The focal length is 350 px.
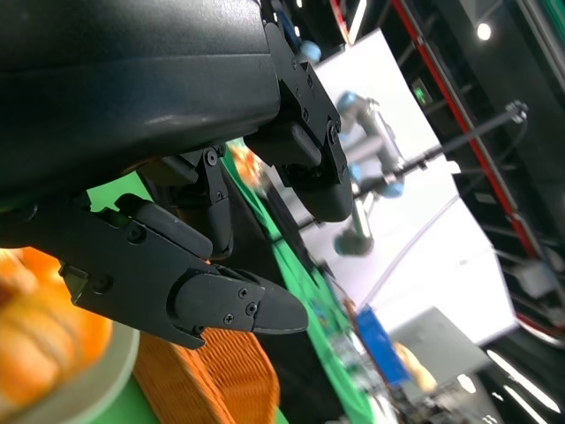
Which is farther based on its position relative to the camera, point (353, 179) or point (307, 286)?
point (353, 179)

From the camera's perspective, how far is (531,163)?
365.7 cm

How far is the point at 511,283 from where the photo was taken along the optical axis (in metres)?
4.961

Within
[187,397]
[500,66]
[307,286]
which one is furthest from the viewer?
[500,66]

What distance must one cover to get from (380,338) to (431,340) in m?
0.561

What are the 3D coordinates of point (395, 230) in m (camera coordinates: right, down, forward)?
(0.677, 0.108, 2.194)

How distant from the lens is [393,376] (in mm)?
1152

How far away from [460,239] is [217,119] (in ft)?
7.843

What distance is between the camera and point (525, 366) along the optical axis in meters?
5.149

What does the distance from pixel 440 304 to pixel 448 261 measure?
302mm

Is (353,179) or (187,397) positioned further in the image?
(353,179)

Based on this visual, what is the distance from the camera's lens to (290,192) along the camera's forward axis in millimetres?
1854

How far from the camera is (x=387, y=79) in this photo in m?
1.947

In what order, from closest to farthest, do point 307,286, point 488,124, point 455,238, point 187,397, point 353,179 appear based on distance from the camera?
point 187,397 < point 488,124 < point 307,286 < point 353,179 < point 455,238

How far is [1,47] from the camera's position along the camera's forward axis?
0.132 ft

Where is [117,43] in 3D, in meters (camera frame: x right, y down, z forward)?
(-0.025, -0.024, 0.049)

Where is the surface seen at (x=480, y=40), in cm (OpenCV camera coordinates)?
(183.6, -165.2, 325.3)

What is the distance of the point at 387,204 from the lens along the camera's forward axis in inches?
85.84

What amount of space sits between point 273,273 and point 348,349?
0.375 metres

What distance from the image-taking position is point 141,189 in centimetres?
64.4

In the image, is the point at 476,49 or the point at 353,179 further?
the point at 476,49

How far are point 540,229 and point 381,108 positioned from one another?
3.459 metres

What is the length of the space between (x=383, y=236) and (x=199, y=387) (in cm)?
195.6
